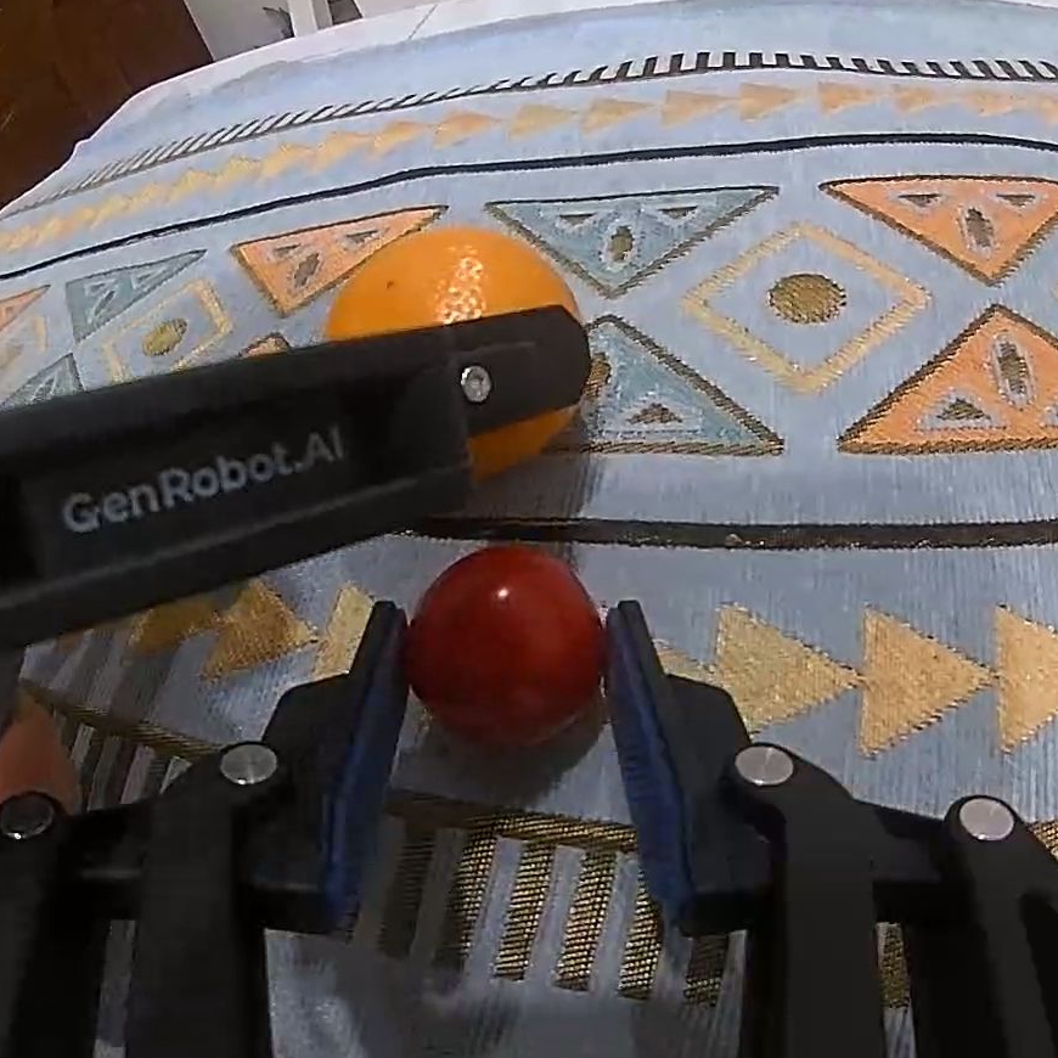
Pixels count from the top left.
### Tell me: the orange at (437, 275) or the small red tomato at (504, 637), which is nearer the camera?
the small red tomato

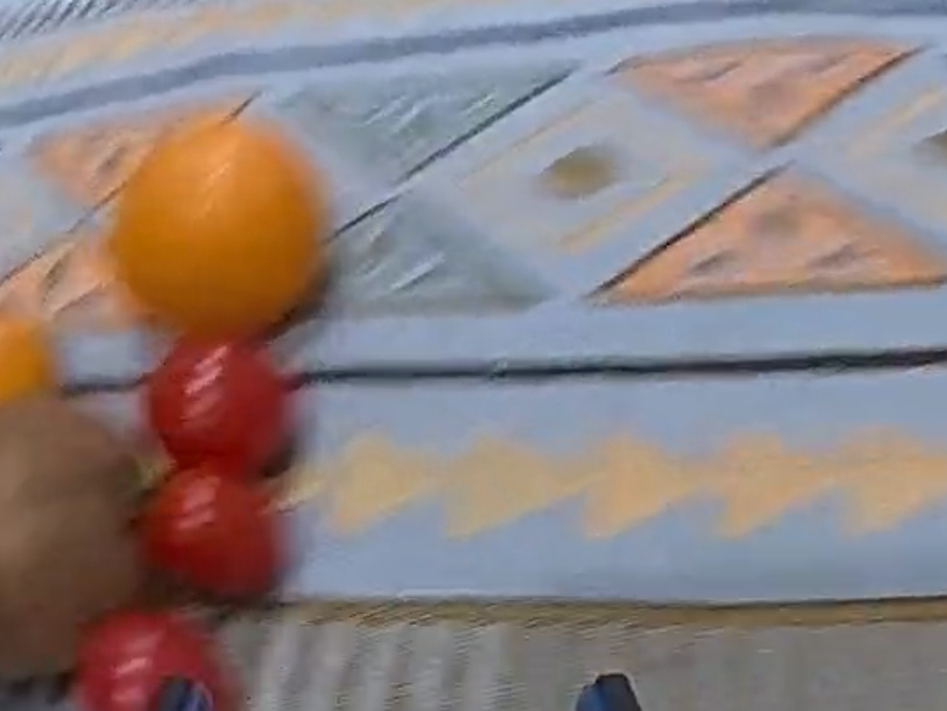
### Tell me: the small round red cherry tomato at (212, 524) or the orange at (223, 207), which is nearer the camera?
the small round red cherry tomato

